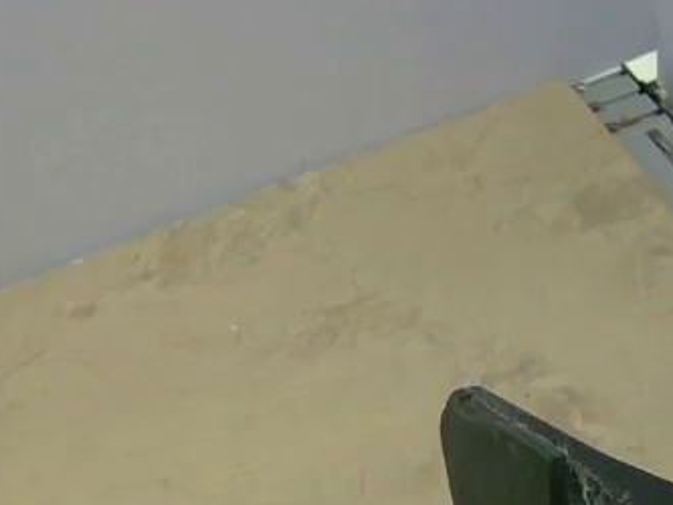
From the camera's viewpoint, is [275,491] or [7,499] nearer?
[275,491]

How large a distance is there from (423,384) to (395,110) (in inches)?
9.92

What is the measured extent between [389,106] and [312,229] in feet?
0.380

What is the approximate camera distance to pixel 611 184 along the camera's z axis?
60.1cm

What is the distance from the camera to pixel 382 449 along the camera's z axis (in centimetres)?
49.6

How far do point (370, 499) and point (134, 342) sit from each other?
8.94 inches

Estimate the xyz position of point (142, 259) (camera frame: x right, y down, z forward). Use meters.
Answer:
(-0.154, 0.006, 0.682)

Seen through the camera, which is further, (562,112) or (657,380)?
(562,112)

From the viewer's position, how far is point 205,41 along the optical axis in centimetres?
62.7

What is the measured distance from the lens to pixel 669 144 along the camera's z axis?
2.097 ft

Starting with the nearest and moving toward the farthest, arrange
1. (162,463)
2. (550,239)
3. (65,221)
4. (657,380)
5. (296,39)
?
(657,380) < (162,463) < (550,239) < (296,39) < (65,221)

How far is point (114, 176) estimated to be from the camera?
67.8 cm

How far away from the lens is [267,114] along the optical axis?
67.4cm

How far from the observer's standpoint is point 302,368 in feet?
1.826

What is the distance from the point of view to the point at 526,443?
0.374 feet

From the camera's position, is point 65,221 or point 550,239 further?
point 65,221

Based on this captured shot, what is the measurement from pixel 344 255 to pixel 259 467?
0.578 ft

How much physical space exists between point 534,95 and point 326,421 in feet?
1.037

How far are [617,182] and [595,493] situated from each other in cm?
53.1

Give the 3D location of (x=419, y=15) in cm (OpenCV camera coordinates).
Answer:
(5.5, -16.7, 65.1)

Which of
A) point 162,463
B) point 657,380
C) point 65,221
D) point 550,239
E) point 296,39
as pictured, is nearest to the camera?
point 657,380

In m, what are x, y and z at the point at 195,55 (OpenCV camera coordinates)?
(-0.103, -0.141, 0.633)

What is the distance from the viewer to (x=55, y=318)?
0.662m
